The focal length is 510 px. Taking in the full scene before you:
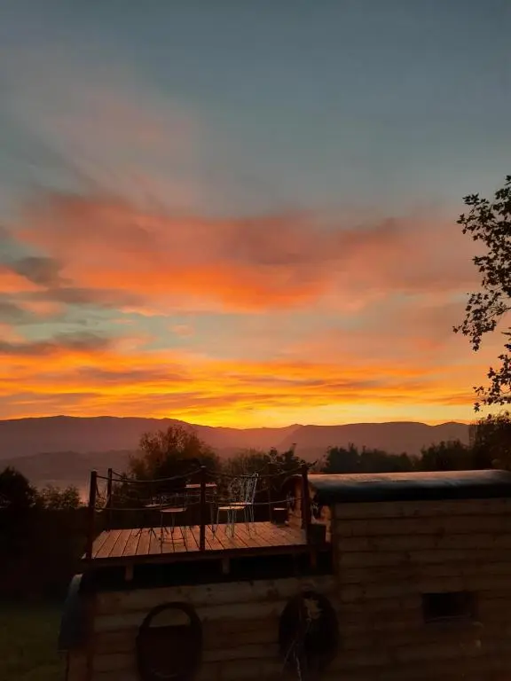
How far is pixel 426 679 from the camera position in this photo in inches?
399

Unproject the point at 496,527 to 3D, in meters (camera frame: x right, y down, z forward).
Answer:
(5.16, 4.00, 10.95)

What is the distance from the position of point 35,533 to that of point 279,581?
19069 mm

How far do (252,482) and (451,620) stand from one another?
5.79 meters

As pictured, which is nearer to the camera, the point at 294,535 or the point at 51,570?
the point at 294,535

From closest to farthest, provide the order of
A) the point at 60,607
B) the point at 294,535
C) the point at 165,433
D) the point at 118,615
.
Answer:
the point at 118,615 < the point at 294,535 < the point at 60,607 < the point at 165,433

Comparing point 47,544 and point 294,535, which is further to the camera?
point 47,544

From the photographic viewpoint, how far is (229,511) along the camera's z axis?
12.4 meters

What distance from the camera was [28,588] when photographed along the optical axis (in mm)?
23969

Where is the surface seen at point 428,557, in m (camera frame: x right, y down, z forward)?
(3.61, 4.52, 10.66)

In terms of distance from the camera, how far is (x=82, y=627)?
915cm

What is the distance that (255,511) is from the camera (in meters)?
24.0

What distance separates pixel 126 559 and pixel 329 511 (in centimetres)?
416

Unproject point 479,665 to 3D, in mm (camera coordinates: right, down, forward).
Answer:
(4542, 6593, 10367)

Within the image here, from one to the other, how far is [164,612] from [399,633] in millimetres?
4707

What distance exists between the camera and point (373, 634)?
10180 millimetres

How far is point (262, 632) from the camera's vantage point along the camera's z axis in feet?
32.2

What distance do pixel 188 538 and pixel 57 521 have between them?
16992mm

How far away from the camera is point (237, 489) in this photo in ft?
53.0

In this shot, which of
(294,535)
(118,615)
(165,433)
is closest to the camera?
(118,615)

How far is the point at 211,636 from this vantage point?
9.63m

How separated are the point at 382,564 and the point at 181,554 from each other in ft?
13.5

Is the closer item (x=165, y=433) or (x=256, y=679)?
(x=256, y=679)
